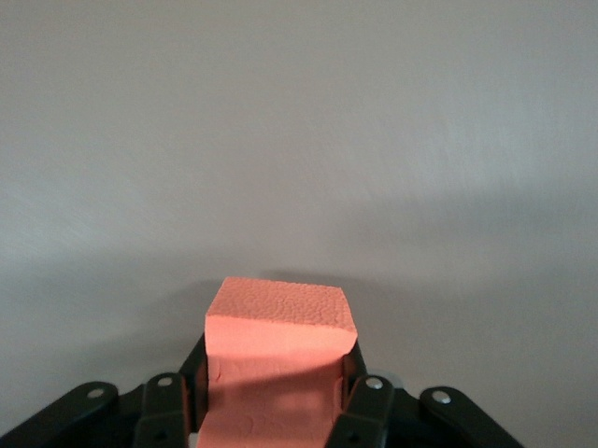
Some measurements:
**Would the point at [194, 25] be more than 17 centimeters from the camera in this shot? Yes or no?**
yes

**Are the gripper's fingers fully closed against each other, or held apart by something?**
held apart by an object

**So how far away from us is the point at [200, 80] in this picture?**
Along the camera's viewing axis, the point at [200, 80] is 21.1 centimeters out.

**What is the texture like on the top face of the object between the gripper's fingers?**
bumpy and pebbled

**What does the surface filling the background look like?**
plain, smooth, dull grey metallic

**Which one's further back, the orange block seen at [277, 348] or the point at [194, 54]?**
Ranking the orange block seen at [277, 348] and the point at [194, 54] by depth, the farther comes out as the point at [194, 54].

